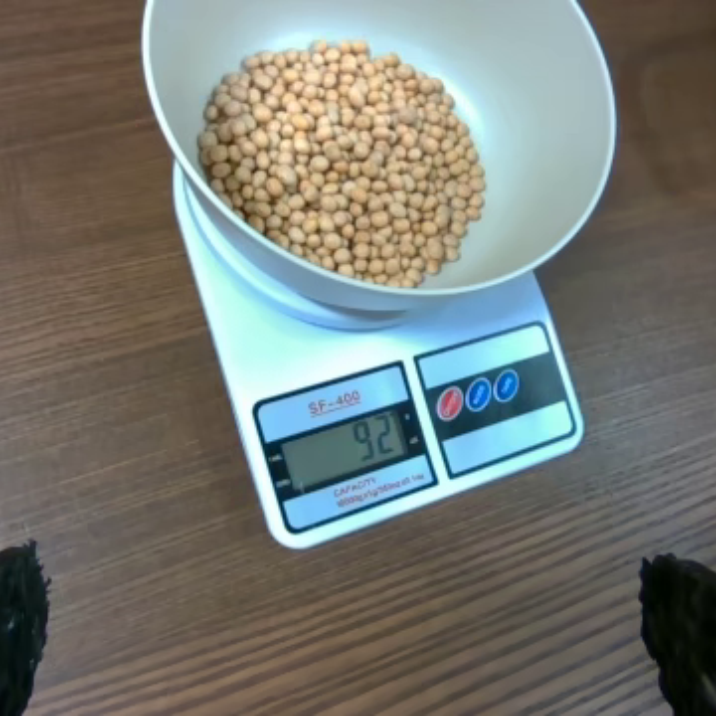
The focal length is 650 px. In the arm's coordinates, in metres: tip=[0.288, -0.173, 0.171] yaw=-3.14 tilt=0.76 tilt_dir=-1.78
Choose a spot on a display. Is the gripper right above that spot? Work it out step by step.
Display: at (360, 444)
Where the gripper would land: (268, 562)
Error right in the image ≈ 0.035 m
Error up in the image ≈ 0.048 m
Image right, in the arm's axes = (cos(yaw), sin(yaw)) = (cos(-3.14), sin(-3.14)) = (-1.000, -0.002)
Image up, in the arm's axes = (-sin(yaw), cos(yaw)) = (0.002, -1.000)
Move = error right × image right + error up × image up = 0.035 × (-1.000, -0.002) + 0.048 × (0.002, -1.000) = (-0.035, -0.048) m
Goal = tip + move = (0.288, -0.173) + (-0.035, -0.048) = (0.253, -0.221) m
Length of the move = √((-0.035)² + (-0.048)²) = 0.059 m
Lined up (within 0.02 m)? 0.059 ≥ 0.02, so no
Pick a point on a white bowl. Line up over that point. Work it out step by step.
White bowl: at (514, 56)
Where the gripper would land: (268, 562)
Error right in the image ≈ 0.087 m
Error up in the image ≈ 0.206 m
Image right, in the arm's axes = (cos(yaw), sin(yaw)) = (cos(-3.14), sin(-3.14)) = (-1.000, -0.002)
Image up, in the arm's axes = (-sin(yaw), cos(yaw)) = (0.002, -1.000)
Move = error right × image right + error up × image up = 0.087 × (-1.000, -0.002) + 0.206 × (0.002, -1.000) = (-0.087, -0.206) m
Goal = tip + move = (0.288, -0.173) + (-0.087, -0.206) = (0.201, -0.379) m
Length of the move = √((-0.087)² + (-0.206)²) = 0.224 m
Lined up before moving (within 0.02 m)? 0.224 ≥ 0.02, so no
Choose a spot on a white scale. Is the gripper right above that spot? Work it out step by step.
White scale: at (394, 410)
Where the gripper would land: (268, 562)
Error right in the image ≈ 0.049 m
Error up in the image ≈ 0.063 m
Image right, in the arm's axes = (cos(yaw), sin(yaw)) = (cos(-3.14), sin(-3.14)) = (-1.000, -0.002)
Image up, in the arm's axes = (-sin(yaw), cos(yaw)) = (0.002, -1.000)
Move = error right × image right + error up × image up = 0.049 × (-1.000, -0.002) + 0.063 × (0.002, -1.000) = (-0.049, -0.063) m
Goal = tip + move = (0.288, -0.173) + (-0.049, -0.063) = (0.239, -0.236) m
Length of the move = √((-0.049)² + (-0.063)²) = 0.080 m
Lined up (within 0.02 m)? 0.080 ≥ 0.02, so no
